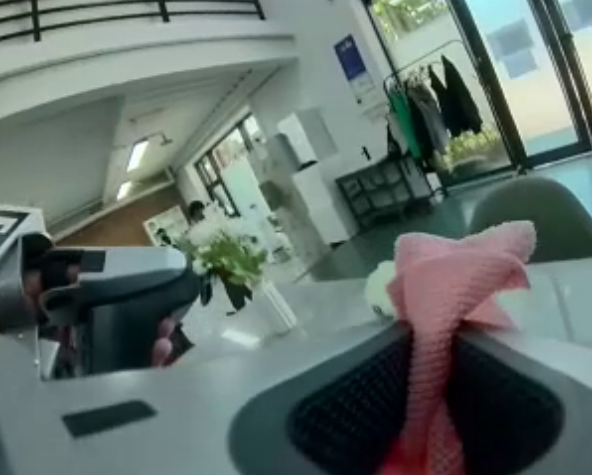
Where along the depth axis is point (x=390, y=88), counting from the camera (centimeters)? 282.7 centimeters
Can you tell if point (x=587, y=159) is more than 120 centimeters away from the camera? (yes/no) yes
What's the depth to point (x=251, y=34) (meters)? 3.129 meters
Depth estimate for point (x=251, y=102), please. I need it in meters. 4.606 meters
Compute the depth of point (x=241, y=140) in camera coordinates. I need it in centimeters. 553.2 centimeters
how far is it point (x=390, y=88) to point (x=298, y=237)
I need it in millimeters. 2468 millimeters
